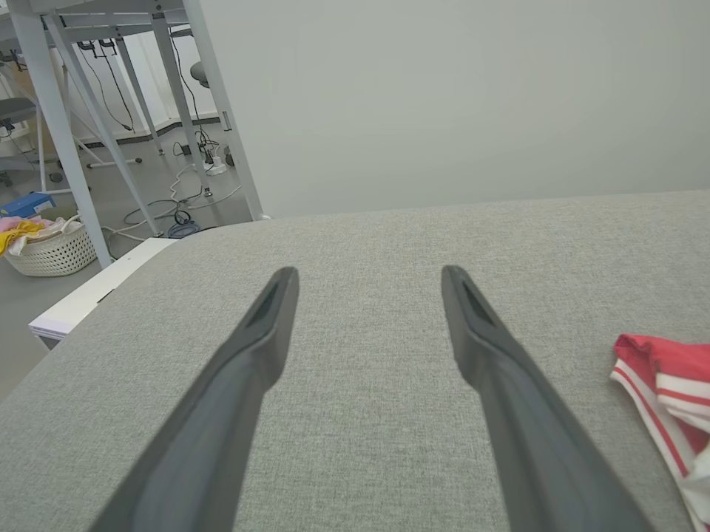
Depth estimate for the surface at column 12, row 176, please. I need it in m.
2.264 m

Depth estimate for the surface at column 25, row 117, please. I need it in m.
2.038 m

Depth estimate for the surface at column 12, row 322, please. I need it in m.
1.067 m

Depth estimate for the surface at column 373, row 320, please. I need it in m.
0.278 m

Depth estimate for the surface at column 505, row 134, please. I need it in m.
0.590 m

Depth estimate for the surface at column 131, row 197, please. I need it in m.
1.763 m

